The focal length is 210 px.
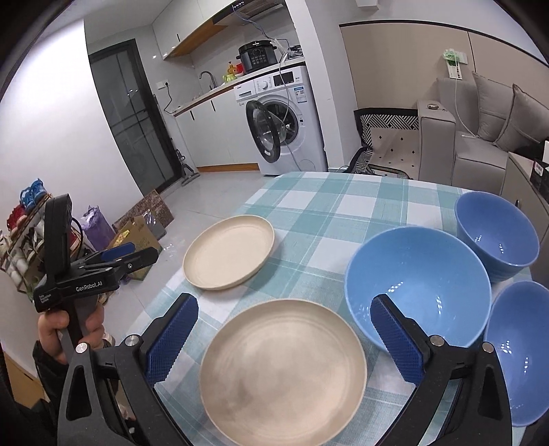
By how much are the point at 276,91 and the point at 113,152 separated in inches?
51.92

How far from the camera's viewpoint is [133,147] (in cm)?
174.1

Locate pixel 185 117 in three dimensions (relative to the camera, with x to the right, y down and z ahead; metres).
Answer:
(-1.119, -1.360, 1.898)

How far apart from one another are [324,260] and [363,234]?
91 mm

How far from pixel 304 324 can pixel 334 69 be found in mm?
1450

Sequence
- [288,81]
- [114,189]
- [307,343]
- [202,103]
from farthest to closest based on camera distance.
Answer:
[202,103]
[114,189]
[288,81]
[307,343]

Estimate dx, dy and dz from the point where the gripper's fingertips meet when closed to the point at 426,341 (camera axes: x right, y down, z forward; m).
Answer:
(0.055, 0.005, -0.067)

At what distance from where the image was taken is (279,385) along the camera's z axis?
0.670ft

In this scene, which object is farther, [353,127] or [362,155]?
[362,155]

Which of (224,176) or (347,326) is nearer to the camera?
(347,326)

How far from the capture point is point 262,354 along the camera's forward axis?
0.239 metres

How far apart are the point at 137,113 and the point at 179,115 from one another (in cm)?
52.8

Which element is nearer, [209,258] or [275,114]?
[209,258]

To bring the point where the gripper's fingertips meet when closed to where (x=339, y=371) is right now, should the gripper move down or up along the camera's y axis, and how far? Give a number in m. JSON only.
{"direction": "down", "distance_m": 0.115}

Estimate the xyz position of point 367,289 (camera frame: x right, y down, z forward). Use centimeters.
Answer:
(9.8, 6.1, 23.0)

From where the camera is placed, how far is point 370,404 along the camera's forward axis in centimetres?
16.3

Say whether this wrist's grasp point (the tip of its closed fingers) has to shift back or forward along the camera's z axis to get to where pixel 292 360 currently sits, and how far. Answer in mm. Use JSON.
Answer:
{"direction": "forward", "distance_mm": 96}

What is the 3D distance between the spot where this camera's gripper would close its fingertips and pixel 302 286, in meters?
0.193

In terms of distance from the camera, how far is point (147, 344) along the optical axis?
0.204 feet

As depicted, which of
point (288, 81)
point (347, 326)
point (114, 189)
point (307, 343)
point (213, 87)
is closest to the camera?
point (347, 326)

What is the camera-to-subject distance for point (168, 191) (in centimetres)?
223.7

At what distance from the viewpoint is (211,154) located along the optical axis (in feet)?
6.976

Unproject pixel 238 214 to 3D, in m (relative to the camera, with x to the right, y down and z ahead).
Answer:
(-0.118, -0.060, 0.526)

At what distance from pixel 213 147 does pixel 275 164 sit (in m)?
0.891

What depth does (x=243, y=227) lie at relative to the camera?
1.504 ft

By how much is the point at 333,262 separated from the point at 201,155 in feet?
7.876

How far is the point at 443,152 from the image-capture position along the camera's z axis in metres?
0.718
